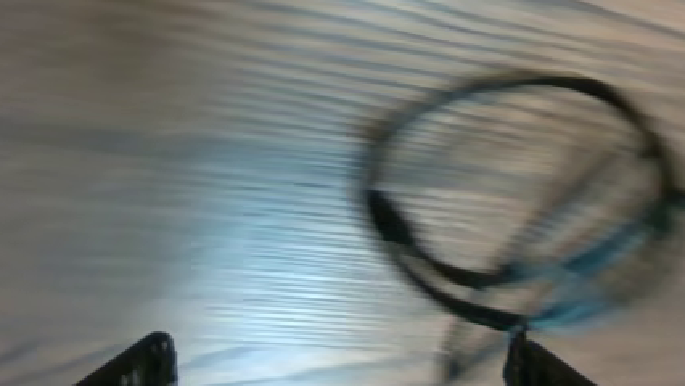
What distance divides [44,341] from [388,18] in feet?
0.568

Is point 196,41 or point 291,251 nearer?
point 196,41

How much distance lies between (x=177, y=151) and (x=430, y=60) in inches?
3.34

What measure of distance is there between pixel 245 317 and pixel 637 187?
0.159 meters

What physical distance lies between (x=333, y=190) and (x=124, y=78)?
7.5 centimetres

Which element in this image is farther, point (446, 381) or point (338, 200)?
point (446, 381)

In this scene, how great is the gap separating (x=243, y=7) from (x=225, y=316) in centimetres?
11.7

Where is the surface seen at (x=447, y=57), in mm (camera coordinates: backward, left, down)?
(-162, -33, -42)

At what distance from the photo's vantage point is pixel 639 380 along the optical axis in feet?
0.844

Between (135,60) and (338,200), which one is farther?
(338,200)

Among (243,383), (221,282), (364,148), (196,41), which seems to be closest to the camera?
(196,41)

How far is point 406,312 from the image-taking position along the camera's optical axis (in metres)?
0.215

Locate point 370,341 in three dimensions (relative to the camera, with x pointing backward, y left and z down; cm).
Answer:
(-22.0, -1.2, 6.2)

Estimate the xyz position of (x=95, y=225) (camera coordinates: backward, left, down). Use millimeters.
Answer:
(-177, 83, 11)

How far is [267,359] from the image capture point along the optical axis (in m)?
0.219

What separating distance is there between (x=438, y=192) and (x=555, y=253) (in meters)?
0.060

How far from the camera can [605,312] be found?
0.229 m

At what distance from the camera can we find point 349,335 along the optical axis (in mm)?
217

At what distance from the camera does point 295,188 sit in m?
0.179

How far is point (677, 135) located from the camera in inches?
7.35

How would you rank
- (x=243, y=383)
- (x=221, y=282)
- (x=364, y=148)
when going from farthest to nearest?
(x=243, y=383) → (x=221, y=282) → (x=364, y=148)

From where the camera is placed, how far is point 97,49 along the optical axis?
0.485 ft

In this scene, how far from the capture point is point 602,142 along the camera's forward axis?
0.184 meters
